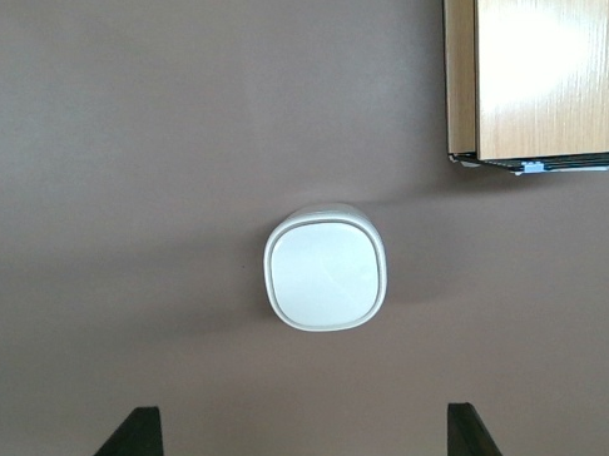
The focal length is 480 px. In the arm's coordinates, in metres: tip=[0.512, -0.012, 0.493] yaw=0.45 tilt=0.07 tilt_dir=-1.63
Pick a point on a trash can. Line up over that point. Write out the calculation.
Trash can: at (327, 267)
Going straight down, the gripper lands at: (345, 215)
Offset right in the image ≈ -0.021 m
Offset up in the image ≈ -0.057 m
Image right, in the arm's axes = (cos(yaw), sin(yaw)) = (cos(0.45), sin(0.45)) = (0.900, 0.435)
Image up, in the arm's axes = (-sin(yaw), cos(yaw)) = (-0.435, 0.900)
Move = offset right · image right + offset up · image up = -0.021 · (0.900, 0.435) + (-0.057) · (-0.435, 0.900) = (0.006, -0.060) m
New position = tip + move = (0.512, -0.012) + (0.006, -0.060) = (0.518, -0.072) m
Distance to move = √(0.006² + (-0.060)²) = 0.060 m
Already lined up (within 0.02 m)? 0.060 ≥ 0.02, so no
